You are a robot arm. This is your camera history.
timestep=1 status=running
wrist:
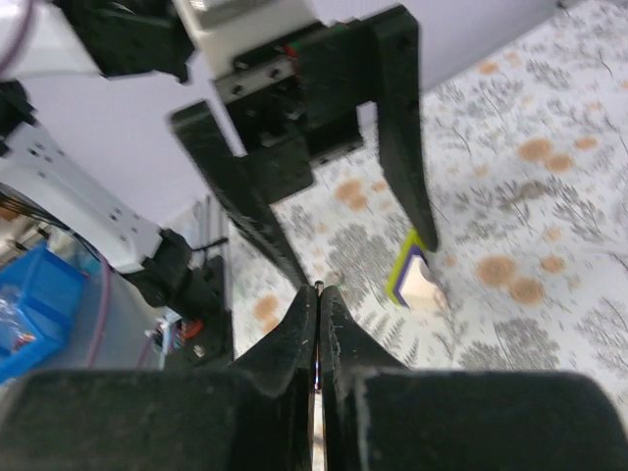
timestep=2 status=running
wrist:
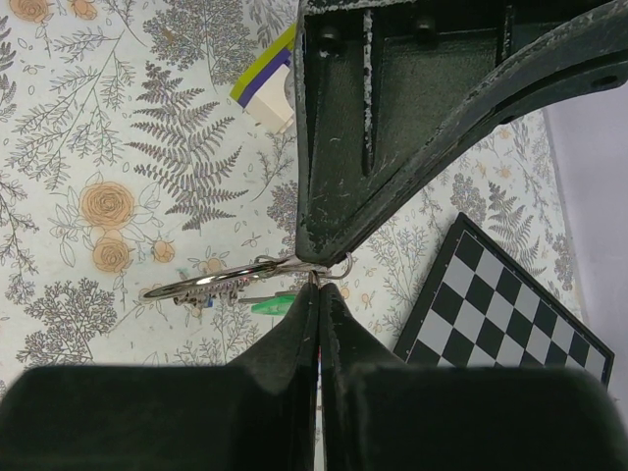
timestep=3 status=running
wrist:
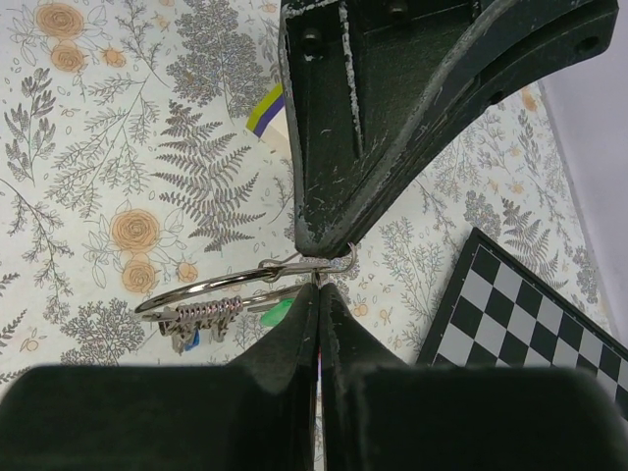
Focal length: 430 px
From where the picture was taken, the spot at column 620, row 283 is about 58.5 centimetres away.
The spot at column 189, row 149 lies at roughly 41.2 centimetres from the camera.
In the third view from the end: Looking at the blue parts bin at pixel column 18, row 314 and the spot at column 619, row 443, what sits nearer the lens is the spot at column 619, row 443.
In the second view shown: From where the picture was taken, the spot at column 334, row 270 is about 42.3 centimetres away.
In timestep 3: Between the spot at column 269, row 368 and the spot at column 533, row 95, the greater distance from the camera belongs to the spot at column 533, row 95.
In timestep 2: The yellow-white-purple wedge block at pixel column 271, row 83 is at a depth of 39.6 centimetres.
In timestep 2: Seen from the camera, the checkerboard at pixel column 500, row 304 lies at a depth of 48.7 centimetres.
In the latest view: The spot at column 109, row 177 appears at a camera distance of 37.6 centimetres.
